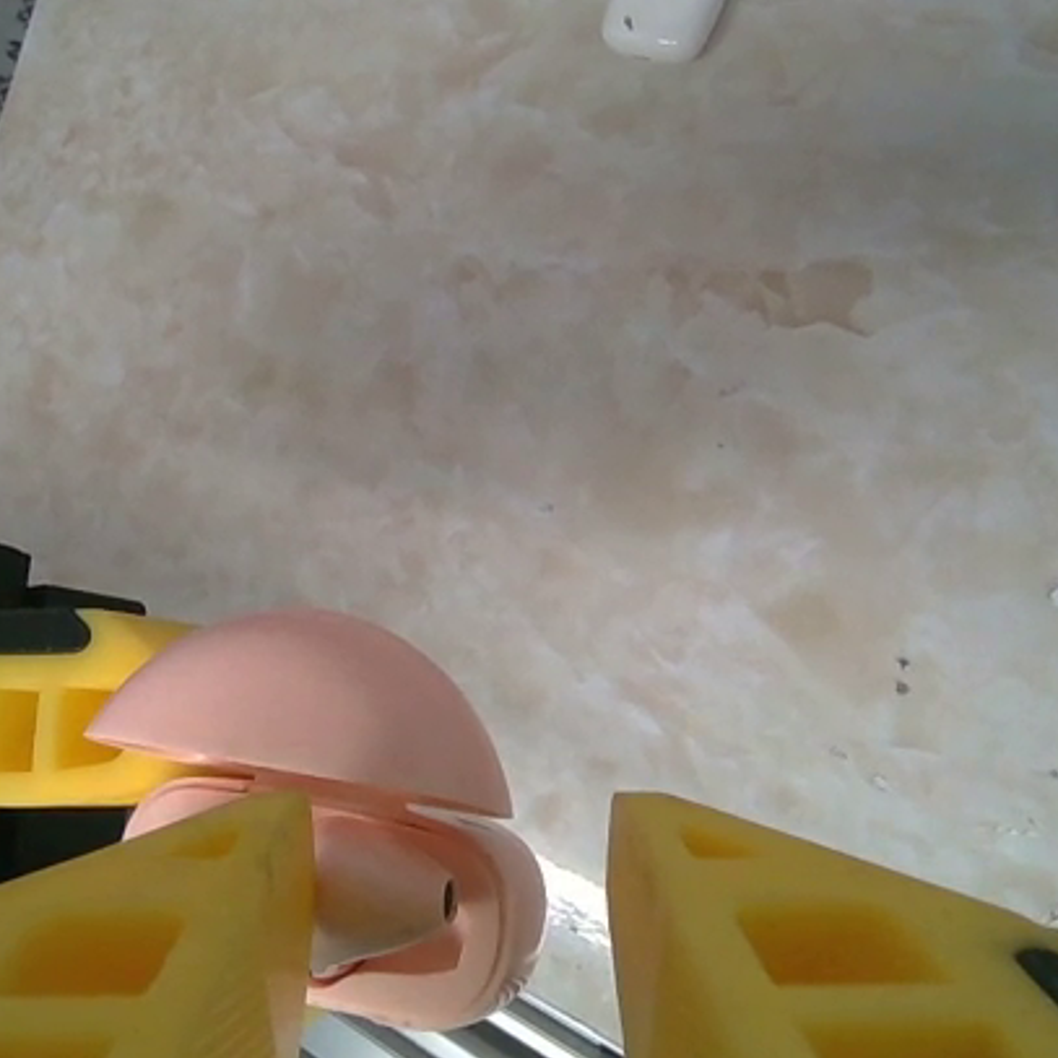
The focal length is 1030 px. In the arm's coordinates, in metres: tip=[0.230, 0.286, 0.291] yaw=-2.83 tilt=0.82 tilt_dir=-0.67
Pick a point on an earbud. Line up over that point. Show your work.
Earbud: at (386, 892)
Going straight down, the gripper lands at: (503, 830)
Error right in the image ≈ -0.010 m
Error up in the image ≈ -0.006 m
Image right, in the arm's axes = (cos(yaw), sin(yaw)) = (cos(-2.83), sin(-2.83)) = (-0.952, -0.307)
Image up, in the arm's axes = (-sin(yaw), cos(yaw)) = (0.307, -0.952)
Move = error right · image right + error up · image up = -0.010 · (-0.952, -0.307) + (-0.006) · (0.307, -0.952) = (0.008, 0.009) m
Goal = tip + move = (0.230, 0.286) + (0.008, 0.009) = (0.238, 0.295) m
Length of the move = √(0.008² + 0.009²) = 0.012 m
Lined up already (within 0.02 m)? 0.012 < 0.02, so yes
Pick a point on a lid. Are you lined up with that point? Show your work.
Lid: at (302, 705)
Going straight down, the gripper lands at: (503, 830)
Error right in the image ≈ -0.016 m
Error up in the image ≈ 0.012 m
Image right, in the arm's axes = (cos(yaw), sin(yaw)) = (cos(-2.83), sin(-2.83)) = (-0.952, -0.307)
Image up, in the arm's axes = (-sin(yaw), cos(yaw)) = (0.307, -0.952)
Move = error right · image right + error up · image up = -0.016 · (-0.952, -0.307) + 0.012 · (0.307, -0.952) = (0.019, -0.007) m
Goal = tip + move = (0.230, 0.286) + (0.019, -0.007) = (0.249, 0.279) m
Length of the move = √(0.019² + (-0.007)²) = 0.02025 m
Lined up (within 0.02 m)? 0.02025 ≥ 0.02, so no
